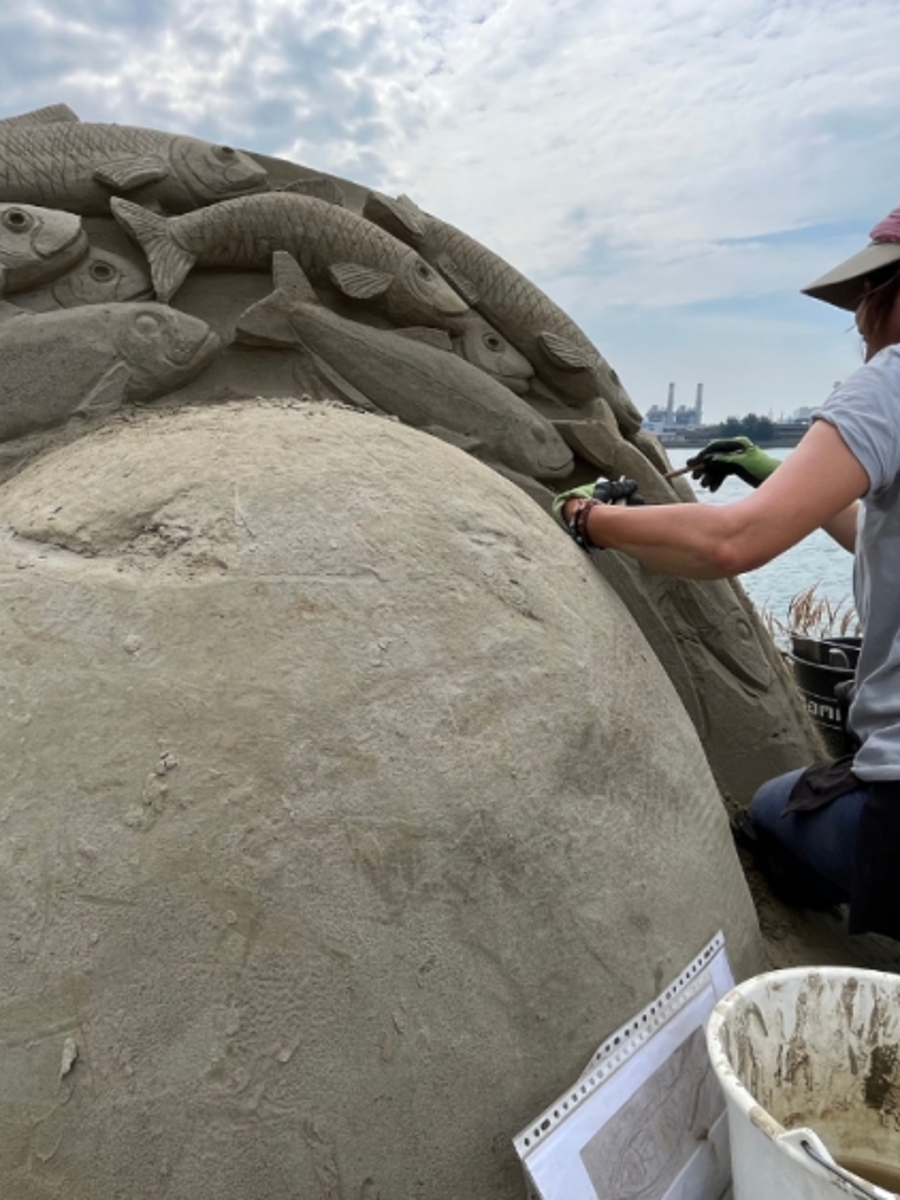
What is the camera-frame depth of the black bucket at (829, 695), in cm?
302.3
